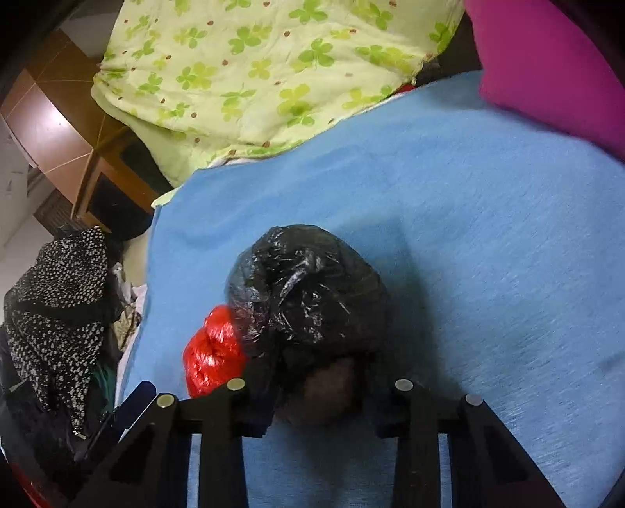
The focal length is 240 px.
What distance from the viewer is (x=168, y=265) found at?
1.338 feet

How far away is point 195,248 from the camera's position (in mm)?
372

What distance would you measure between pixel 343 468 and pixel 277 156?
0.474m

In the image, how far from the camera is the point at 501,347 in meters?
0.081

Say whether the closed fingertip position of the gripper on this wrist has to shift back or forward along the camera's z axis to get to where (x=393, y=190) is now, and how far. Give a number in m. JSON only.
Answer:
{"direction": "forward", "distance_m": 0.052}

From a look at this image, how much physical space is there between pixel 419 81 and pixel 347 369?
609 mm

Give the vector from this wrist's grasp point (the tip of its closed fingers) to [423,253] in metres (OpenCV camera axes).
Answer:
(0.064, -0.050, 0.006)

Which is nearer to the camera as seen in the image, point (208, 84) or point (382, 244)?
point (382, 244)

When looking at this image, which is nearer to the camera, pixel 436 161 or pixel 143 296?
pixel 436 161

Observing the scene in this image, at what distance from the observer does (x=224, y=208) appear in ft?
1.215

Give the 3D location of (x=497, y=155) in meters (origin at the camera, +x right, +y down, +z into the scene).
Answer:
(0.149, -0.098, 0.136)

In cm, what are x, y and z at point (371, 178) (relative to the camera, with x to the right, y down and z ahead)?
(5.1, -9.1, 20.7)

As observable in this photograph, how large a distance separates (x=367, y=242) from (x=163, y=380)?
0.972 ft

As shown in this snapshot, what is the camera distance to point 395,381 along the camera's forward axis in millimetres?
79

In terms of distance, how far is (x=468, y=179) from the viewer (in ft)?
0.468

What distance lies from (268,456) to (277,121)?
2.007 ft

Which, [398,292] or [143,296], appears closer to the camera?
[398,292]

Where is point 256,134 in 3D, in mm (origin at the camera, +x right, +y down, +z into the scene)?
(-147, -349, 506)

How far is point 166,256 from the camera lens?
417mm

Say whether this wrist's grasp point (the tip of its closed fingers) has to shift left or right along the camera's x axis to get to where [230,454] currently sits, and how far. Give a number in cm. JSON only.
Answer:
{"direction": "left", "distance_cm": 2.3}

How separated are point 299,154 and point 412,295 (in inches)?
13.20

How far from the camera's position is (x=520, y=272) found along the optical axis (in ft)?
0.299

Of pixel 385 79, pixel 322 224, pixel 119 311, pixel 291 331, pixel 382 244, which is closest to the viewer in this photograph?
pixel 291 331

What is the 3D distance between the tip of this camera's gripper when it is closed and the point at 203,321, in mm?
180

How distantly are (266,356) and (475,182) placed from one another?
0.176m

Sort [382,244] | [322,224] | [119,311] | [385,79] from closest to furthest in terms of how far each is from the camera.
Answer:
[382,244] → [322,224] → [385,79] → [119,311]

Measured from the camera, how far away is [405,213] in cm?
16.0
